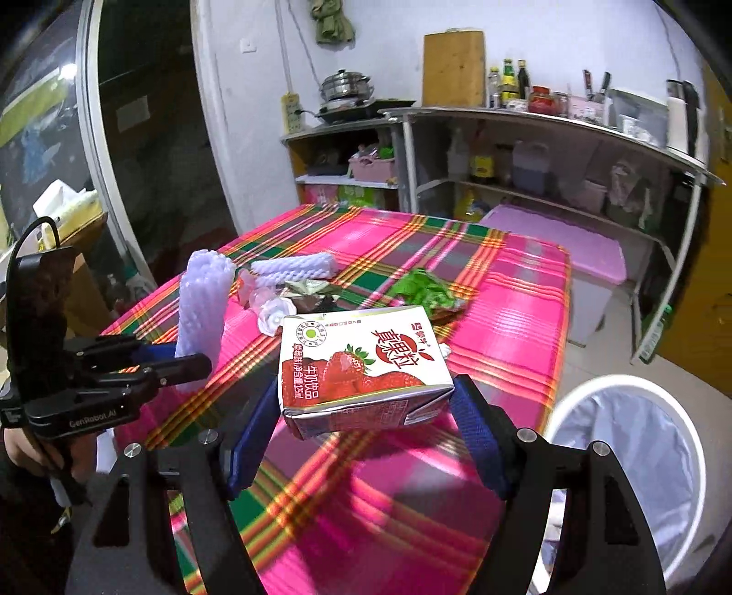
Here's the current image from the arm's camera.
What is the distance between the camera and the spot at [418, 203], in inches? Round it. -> 42 in
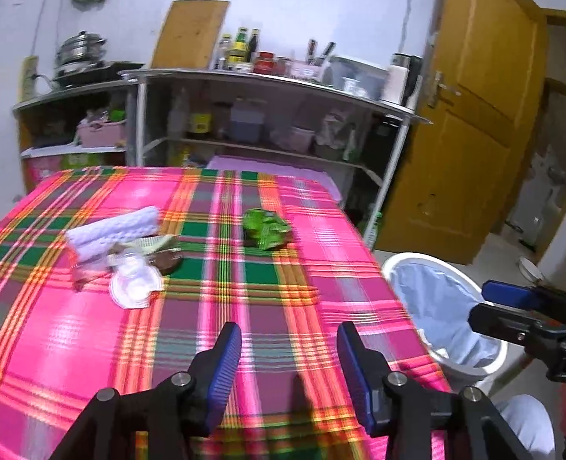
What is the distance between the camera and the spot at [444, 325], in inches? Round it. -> 16 in
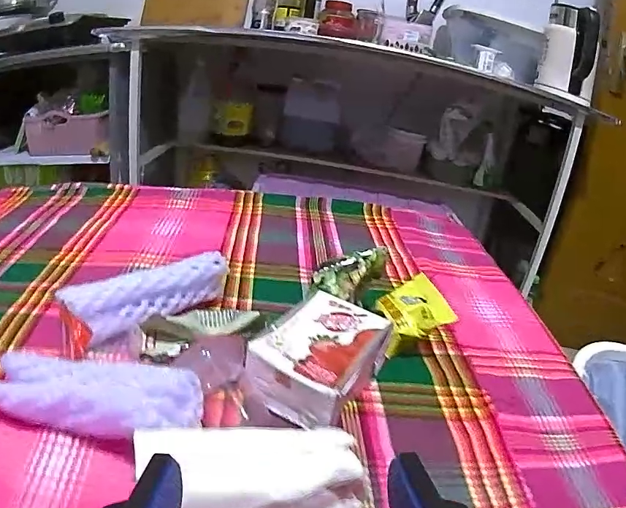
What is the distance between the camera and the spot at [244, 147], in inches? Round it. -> 49 in
